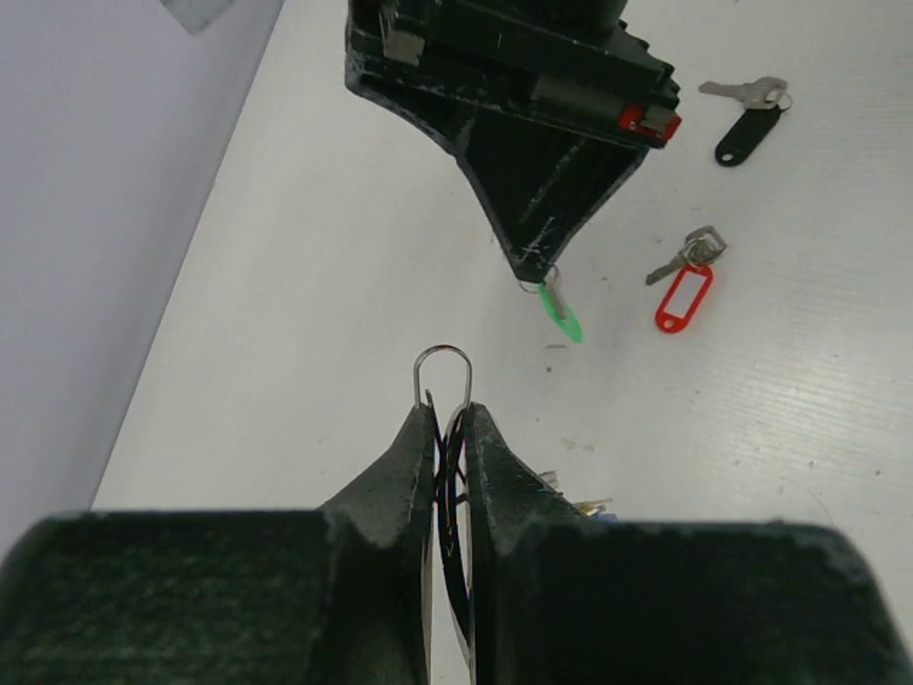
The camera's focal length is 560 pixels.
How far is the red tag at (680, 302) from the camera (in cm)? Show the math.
True size ≈ 4.7 cm
Edge pixels: (664, 332), (701, 266)
Apparent size = √((701 - 664)² + (332 - 266)²) = 76 px
Depth = focal length · true size / apparent size = 560 · 4.7 / 76 = 34.6 cm
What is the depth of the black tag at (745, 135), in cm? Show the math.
True size ≈ 4.3 cm
Edge pixels: (721, 165), (767, 110)
Apparent size = √((767 - 721)² + (165 - 110)²) = 72 px
Depth = focal length · true size / apparent size = 560 · 4.3 / 72 = 33.4 cm
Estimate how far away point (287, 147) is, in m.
0.593
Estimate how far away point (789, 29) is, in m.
0.359
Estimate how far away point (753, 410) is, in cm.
31.9
